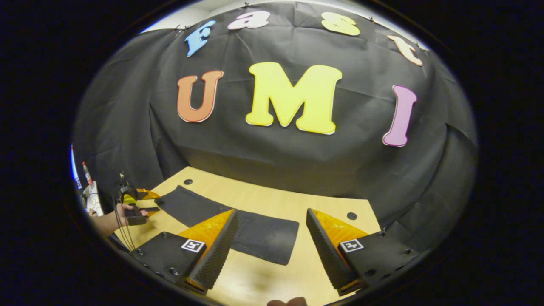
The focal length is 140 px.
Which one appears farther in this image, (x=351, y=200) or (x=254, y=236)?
(x=351, y=200)

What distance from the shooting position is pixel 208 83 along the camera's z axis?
1.825 ft

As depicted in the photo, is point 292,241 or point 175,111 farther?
point 175,111

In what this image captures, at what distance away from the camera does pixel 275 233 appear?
422mm

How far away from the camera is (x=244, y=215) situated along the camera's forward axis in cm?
50.3

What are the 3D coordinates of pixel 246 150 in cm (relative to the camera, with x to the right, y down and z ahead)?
(-12.5, -3.1, 63.5)

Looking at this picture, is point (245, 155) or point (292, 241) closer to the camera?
point (292, 241)

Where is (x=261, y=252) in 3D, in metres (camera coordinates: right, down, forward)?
(-0.038, 0.356, 0.338)

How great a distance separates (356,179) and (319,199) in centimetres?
21.9

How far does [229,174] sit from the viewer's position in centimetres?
76.4

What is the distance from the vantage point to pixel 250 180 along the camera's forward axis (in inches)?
29.39

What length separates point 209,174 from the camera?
0.830m

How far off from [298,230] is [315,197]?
26.1cm

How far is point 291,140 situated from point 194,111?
1.837ft

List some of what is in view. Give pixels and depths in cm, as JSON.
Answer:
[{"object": "jeans", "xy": [254, 233], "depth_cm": 41.4}, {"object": "counter", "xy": [272, 199], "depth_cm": 63.6}]

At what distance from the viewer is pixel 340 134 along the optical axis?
19.17 inches

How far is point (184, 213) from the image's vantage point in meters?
0.447

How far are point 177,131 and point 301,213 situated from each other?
917 mm
